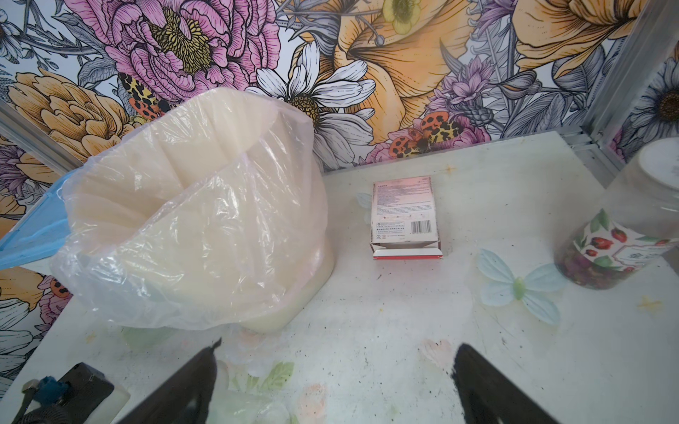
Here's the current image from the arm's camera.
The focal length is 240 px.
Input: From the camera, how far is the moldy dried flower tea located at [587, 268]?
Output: 28.3 cm
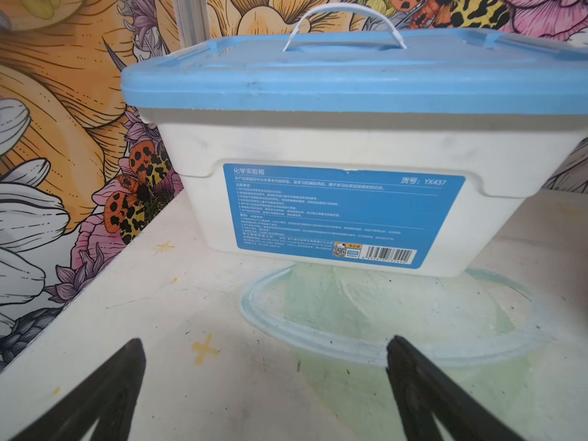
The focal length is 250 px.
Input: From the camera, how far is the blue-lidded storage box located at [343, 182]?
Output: 19.0 cm
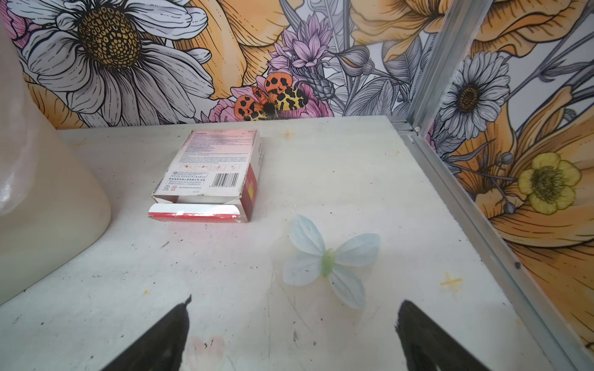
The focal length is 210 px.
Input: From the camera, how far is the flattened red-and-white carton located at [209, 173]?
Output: 25.5 cm
